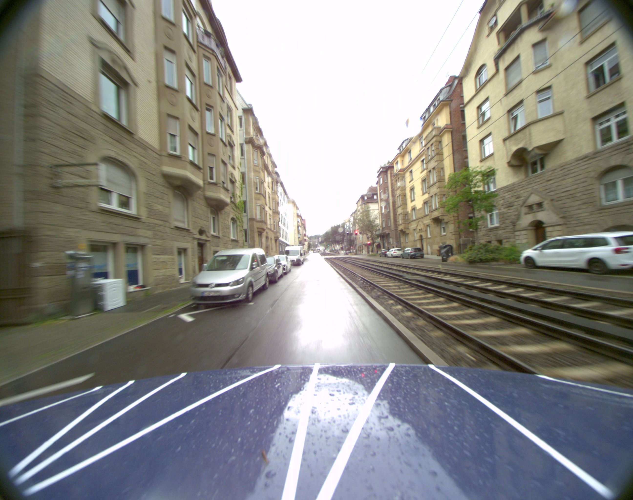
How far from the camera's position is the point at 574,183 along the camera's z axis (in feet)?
44.9

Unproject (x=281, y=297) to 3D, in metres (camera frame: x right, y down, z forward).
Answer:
(-1.38, 1.70, 8.39)

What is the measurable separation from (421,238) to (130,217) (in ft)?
115

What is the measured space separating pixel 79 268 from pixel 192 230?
263 inches

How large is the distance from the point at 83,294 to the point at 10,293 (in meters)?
1.33

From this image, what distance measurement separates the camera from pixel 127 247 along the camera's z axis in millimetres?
8127

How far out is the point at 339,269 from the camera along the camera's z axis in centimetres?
1872

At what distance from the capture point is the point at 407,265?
1820cm

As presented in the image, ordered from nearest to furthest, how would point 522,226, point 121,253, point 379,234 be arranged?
1. point 121,253
2. point 522,226
3. point 379,234

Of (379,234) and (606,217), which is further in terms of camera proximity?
(379,234)

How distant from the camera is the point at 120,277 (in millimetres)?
7680

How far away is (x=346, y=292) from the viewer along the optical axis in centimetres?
879

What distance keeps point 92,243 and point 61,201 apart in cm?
139

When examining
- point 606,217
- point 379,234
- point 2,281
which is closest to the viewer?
point 2,281

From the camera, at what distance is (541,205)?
52.3ft

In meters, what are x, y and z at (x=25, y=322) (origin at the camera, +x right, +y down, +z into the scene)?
(-7.11, 1.70, 5.41)

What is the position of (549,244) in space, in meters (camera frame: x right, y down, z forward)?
(11.48, -0.40, 11.00)

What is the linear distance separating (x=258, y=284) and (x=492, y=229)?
22161 millimetres

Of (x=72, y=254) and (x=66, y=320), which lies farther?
(x=72, y=254)

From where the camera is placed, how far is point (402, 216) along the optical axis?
128ft

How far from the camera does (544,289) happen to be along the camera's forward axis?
6775mm

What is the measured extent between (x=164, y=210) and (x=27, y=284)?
550 centimetres

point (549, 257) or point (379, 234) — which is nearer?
point (549, 257)
